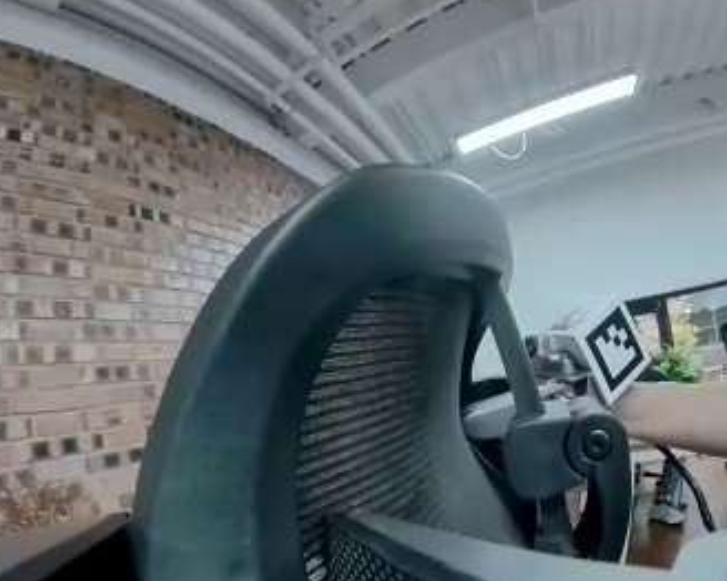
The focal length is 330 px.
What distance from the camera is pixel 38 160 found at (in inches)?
25.82

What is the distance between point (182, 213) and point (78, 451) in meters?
0.899

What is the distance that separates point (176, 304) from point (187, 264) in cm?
16.7

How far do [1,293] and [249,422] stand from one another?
2.951 feet

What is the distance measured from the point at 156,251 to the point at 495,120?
203.6cm

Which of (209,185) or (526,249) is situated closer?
(209,185)

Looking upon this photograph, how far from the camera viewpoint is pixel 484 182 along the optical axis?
117.18 inches

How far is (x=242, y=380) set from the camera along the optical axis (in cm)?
7.1

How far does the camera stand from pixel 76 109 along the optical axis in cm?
81.1

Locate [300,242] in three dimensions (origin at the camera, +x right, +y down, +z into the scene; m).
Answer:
(-0.016, -0.013, 0.088)

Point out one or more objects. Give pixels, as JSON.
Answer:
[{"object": "backrest", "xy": [253, 460]}]

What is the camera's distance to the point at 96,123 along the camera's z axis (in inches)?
34.42

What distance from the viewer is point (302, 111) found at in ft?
6.103

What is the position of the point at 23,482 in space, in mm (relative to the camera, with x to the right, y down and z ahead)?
(-725, 412, 396)

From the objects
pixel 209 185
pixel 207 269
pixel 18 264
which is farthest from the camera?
pixel 209 185

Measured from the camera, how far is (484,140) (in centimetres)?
215.2

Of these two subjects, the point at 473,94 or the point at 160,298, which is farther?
the point at 473,94

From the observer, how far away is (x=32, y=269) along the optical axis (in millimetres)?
574
